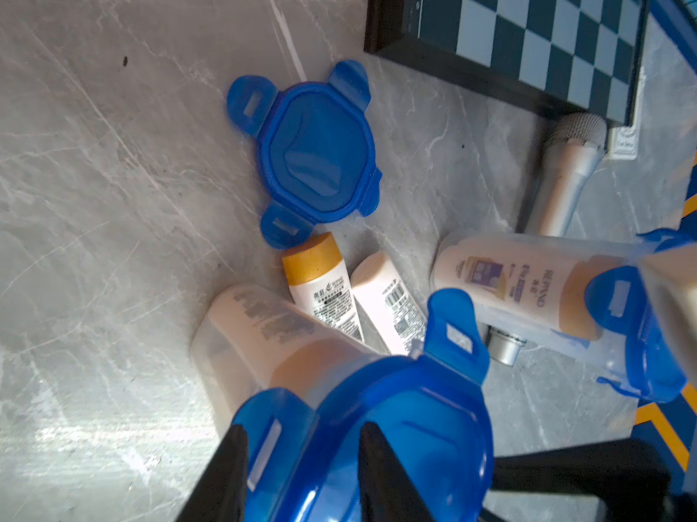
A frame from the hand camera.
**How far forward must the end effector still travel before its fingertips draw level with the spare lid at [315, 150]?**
17.0 centimeters.

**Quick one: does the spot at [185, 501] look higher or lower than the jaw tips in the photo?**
The spot at [185, 501] is lower in the photo.

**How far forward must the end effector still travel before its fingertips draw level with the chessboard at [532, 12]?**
25.9 centimeters.

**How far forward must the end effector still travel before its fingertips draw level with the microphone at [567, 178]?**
25.8 centimeters.

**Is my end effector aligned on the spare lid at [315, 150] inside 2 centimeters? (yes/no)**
no

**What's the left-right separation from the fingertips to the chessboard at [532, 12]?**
Should be 17.7 centimeters to the right.

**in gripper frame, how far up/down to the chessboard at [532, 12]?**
Go 11.3 centimeters up.

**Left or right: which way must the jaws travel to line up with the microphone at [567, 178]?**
Confirmed: right.

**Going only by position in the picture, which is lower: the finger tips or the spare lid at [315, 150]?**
In the picture, the finger tips appear lower than the spare lid at [315, 150].

